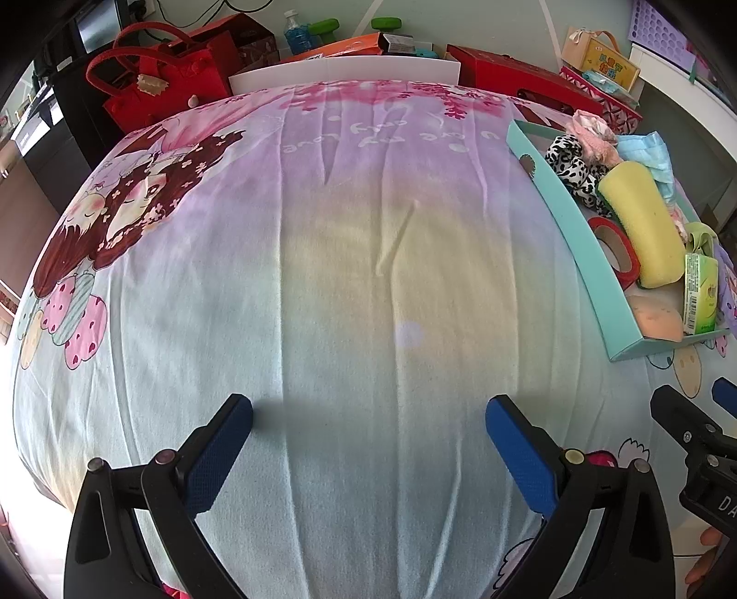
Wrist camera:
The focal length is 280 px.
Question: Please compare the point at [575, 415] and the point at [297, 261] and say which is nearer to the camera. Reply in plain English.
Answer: Pretty sure it's the point at [575, 415].

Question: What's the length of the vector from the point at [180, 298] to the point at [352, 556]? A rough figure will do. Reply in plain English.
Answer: Best guess: 16 cm.

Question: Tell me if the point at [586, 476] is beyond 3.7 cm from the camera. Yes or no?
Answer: Yes.

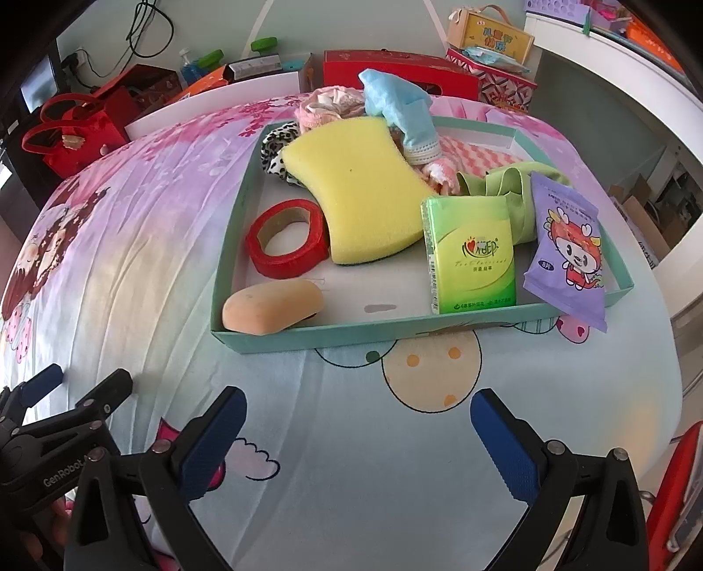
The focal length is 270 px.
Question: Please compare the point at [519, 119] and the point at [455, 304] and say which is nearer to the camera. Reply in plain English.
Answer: Pretty sure it's the point at [455, 304].

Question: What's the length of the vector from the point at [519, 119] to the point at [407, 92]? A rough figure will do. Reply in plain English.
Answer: Best guess: 36 cm.

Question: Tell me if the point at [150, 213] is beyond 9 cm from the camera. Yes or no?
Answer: Yes.

